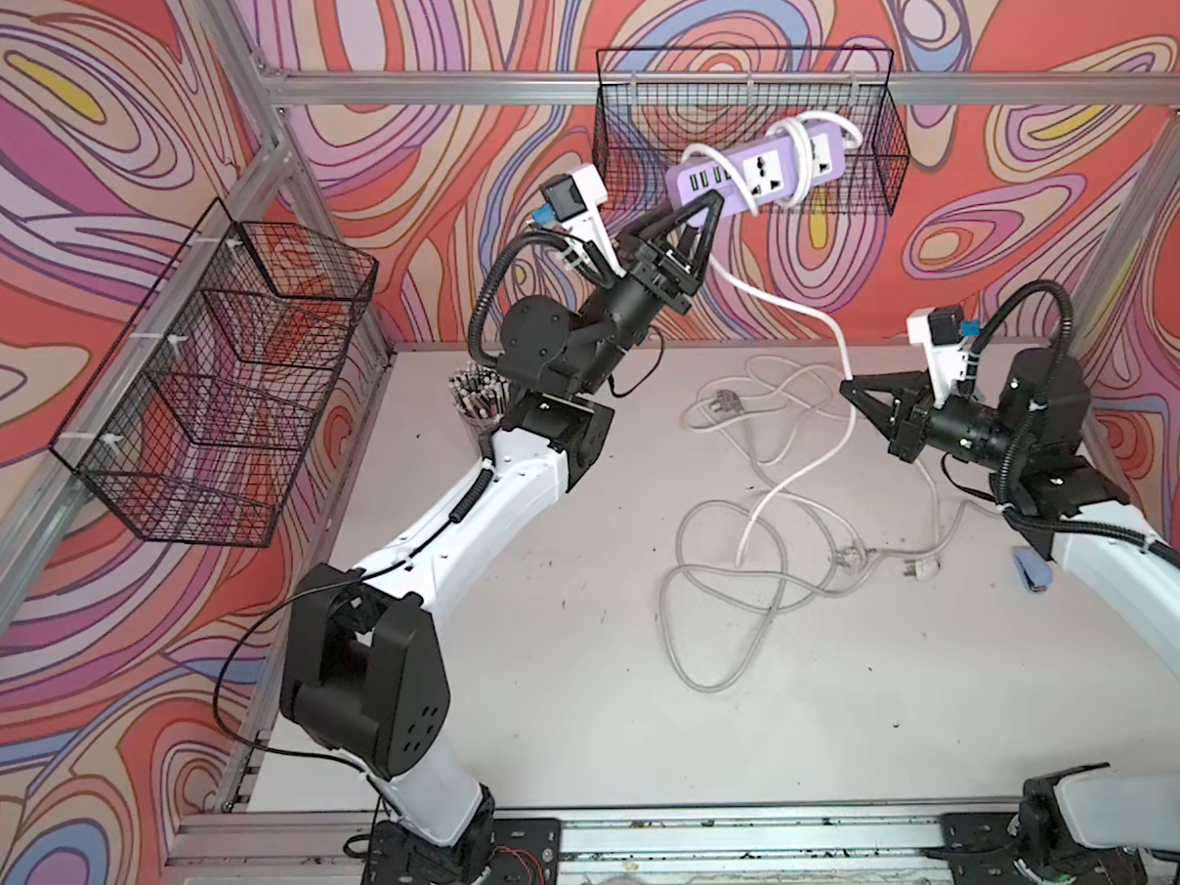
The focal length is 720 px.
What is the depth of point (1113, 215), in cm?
107.8
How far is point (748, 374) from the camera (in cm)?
115.7
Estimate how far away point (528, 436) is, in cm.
58.9
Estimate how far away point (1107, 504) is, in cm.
58.7
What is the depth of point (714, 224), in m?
0.617
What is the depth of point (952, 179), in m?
1.018
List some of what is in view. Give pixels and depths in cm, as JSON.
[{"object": "black power strip", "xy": [774, 519], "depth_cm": 101.2}]
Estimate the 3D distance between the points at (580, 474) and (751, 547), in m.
0.414
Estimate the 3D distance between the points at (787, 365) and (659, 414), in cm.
23.1
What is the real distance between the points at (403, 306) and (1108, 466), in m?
1.161
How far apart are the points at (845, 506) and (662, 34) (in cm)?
66.3
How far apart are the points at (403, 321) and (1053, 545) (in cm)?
104.3
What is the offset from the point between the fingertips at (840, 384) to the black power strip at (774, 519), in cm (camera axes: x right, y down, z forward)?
-4.2, 18.0, 25.3
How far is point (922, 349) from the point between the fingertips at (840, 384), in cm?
10.9
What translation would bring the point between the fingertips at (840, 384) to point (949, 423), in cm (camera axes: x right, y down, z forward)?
9.0, 4.1, -7.4
